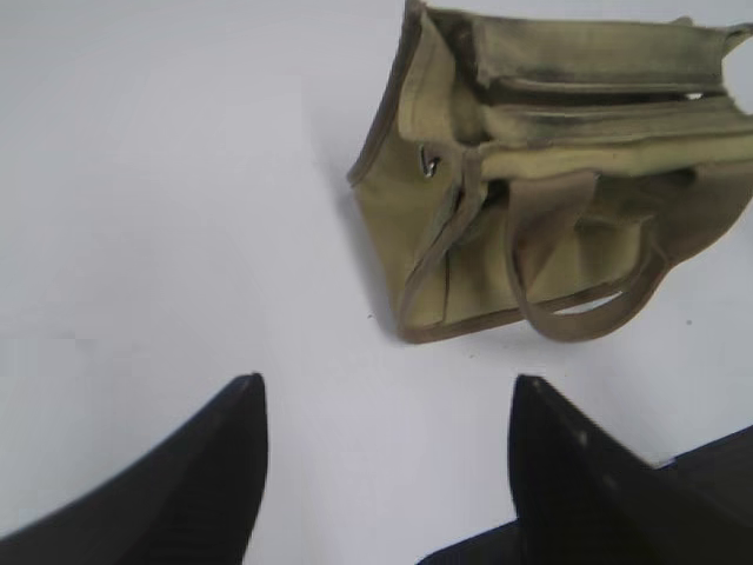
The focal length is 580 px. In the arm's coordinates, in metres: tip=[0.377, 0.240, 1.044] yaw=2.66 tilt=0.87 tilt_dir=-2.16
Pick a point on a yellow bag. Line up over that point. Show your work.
Yellow bag: pixel (528, 223)
Where the gripper would land: (329, 523)
Offset right in the picture ≈ 0.076 m
Offset up in the picture ≈ 0.113 m
Picture right, in the arm's axes = (cos(yaw), sin(yaw)) = (cos(2.66), sin(2.66)) = (-0.886, 0.463)
Picture up, in the arm's axes = (-sin(yaw), cos(yaw)) = (-0.463, -0.886)
Move = offset right × picture right + offset up × picture up = 0.076 × (-0.886, 0.463) + 0.113 × (-0.463, -0.886) = (-0.120, -0.065) m
Goal = tip + move = (0.377, 0.240) + (-0.120, -0.065) = (0.257, 0.175) m
Length of the move = √((-0.120)² + (-0.065)²) = 0.136 m
Lined up already (within 0.02 m)? 0.136 ≥ 0.02, so no
